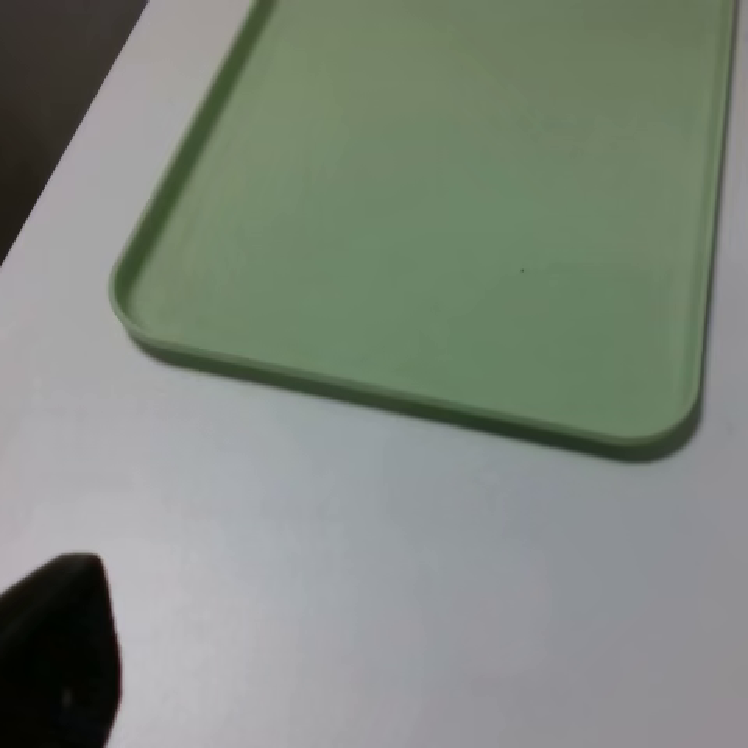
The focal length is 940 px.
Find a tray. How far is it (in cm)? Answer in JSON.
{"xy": [449, 201], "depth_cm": 41.9}
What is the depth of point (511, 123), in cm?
44.6
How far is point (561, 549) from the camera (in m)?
0.337
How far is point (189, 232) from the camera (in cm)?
40.7
